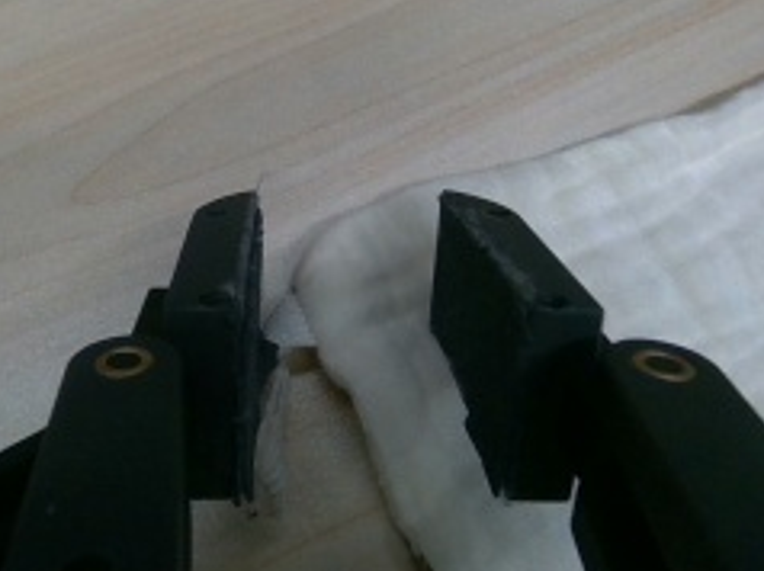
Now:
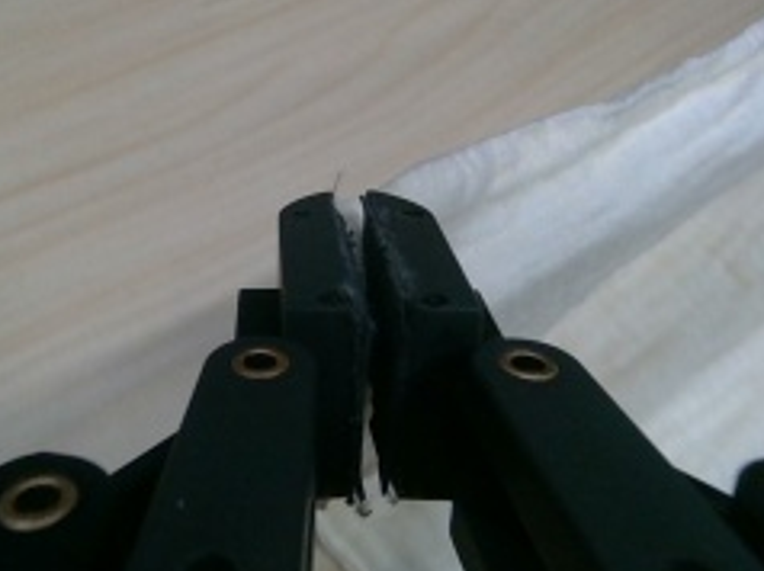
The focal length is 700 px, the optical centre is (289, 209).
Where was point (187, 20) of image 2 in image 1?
[507, 25]
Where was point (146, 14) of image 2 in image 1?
[422, 3]
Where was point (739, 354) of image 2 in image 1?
out of view
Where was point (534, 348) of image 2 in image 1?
on the gripper
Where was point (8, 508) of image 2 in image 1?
on the gripper
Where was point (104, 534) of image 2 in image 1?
on the gripper
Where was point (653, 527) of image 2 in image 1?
on the gripper
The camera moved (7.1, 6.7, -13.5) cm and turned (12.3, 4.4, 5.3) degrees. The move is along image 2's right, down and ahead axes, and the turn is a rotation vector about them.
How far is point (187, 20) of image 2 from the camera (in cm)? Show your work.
Same point in image 1: (507, 25)
Lens distortion: small
Without the rotation = (507, 25) rotated by (-12.3, -4.4, -5.3) degrees = (433, 165)
Parallax in x = 433 - 187 = 246 px
Pixels from centre = 433 - 289 = 144 px
Depth = (focal length * move right - pixels from centre * move ahead) / parallax = (700 * 7.1 - 144 * (-13.5)) / 246 = (4970 - (-1944)) / 246 = 6914 / 246 = 28.1 cm
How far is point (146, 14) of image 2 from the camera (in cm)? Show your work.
Same point in image 1: (422, 3)
Lens distortion: small
Without the rotation = (422, 3) rotated by (-12.3, -4.4, -5.3) degrees = (351, 152)
Parallax in x = 351 - 146 = 205 px
Pixels from centre = 351 - 289 = 62 px
Depth = (focal length * move right - pixels from centre * move ahead) / parallax = (700 * 7.1 - 62 * (-13.5)) / 205 = (4970 - (-837)) / 205 = 5807 / 205 = 28.3 cm
